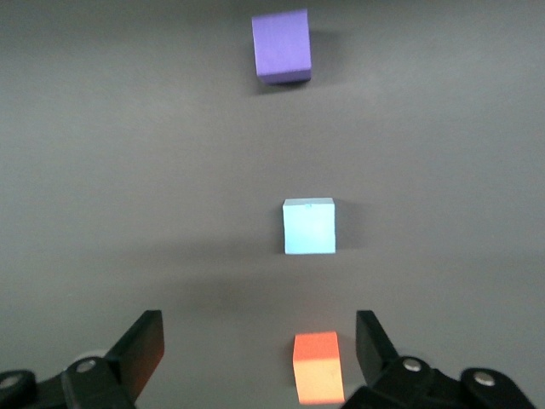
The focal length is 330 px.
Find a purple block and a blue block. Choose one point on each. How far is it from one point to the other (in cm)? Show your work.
Purple block: pixel (281, 34), depth: about 36.1 cm
Blue block: pixel (309, 217), depth: about 37.6 cm
Difference in the image plane: about 20.5 cm
Depth difference = 37.6 - 36.1 = 1.5 cm
Straight-line distance = sqrt(difference in the image plane^2 + depth difference^2) = sqrt(20.5^2 + 1.5^2) = 20.6 cm
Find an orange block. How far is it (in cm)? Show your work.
Location: (317, 358)
Edges: (294, 371), (340, 366)
Span in the image = sqrt((340 - 294)^2 + (371 - 366)^2) = 46 px
Real span: about 6.0 cm
Depth = focal length * real span / span in the image = 330 * 6.0 / 46 = 43.0 cm
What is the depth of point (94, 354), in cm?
52.4
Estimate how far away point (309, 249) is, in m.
0.384
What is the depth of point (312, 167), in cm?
43.9
